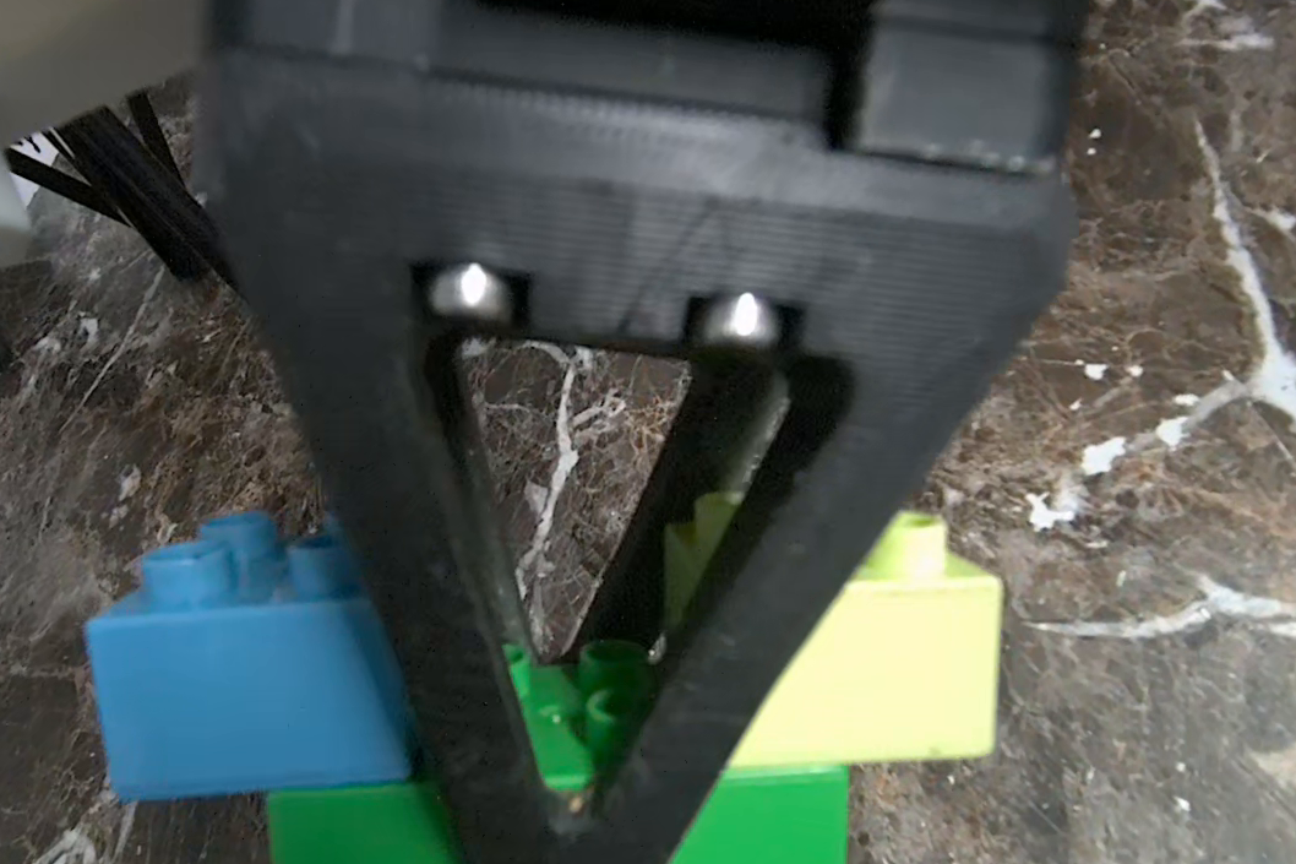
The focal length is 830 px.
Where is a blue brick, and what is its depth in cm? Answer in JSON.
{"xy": [244, 661], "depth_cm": 8.3}
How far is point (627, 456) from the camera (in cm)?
29.6
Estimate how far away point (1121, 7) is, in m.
0.318
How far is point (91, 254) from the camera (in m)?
0.457
